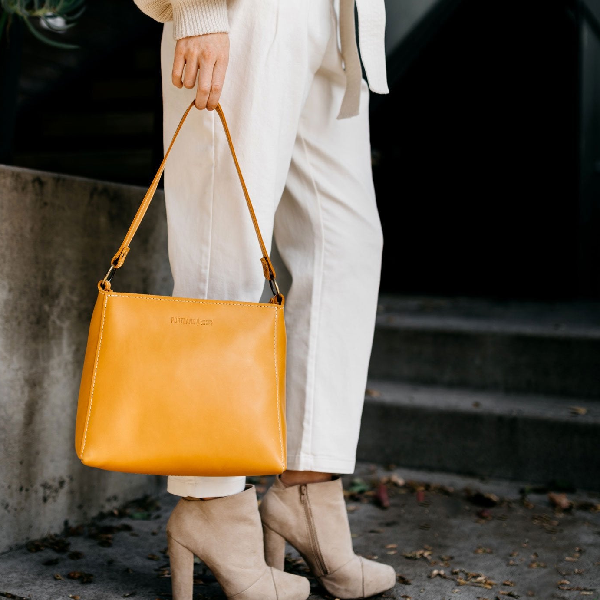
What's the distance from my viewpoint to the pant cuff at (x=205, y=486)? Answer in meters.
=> 1.60 m from the camera.
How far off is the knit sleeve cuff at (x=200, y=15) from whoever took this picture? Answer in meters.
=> The knit sleeve cuff at (x=200, y=15) sits about 1.51 m away.
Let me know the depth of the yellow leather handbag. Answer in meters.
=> Somewhere near 1.49 m.
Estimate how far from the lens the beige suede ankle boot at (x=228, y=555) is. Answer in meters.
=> Maybe 1.60 m.
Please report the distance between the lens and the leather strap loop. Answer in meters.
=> 1.56 m from the camera.
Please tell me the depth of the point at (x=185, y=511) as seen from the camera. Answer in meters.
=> The camera is 1.61 m from the point at (x=185, y=511).
